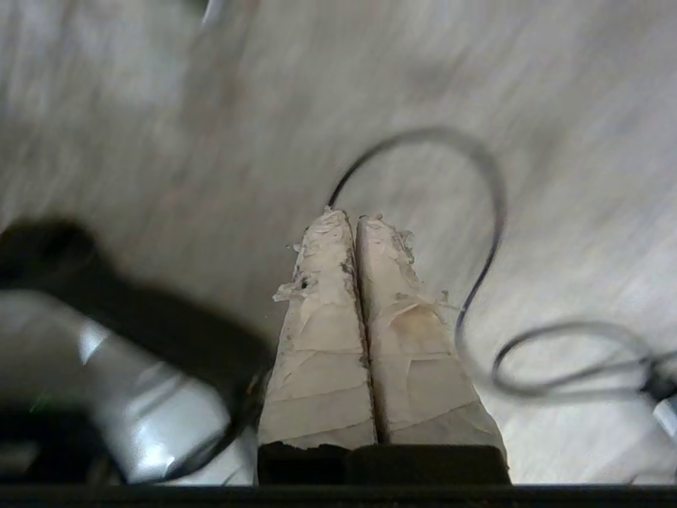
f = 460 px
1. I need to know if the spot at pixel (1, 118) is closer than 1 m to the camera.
yes
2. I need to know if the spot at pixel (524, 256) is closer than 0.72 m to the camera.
yes
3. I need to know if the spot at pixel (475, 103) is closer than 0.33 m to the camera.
no
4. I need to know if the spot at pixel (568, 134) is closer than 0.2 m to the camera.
no
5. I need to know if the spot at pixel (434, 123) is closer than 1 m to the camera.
yes
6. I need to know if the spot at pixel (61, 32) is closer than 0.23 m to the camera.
no
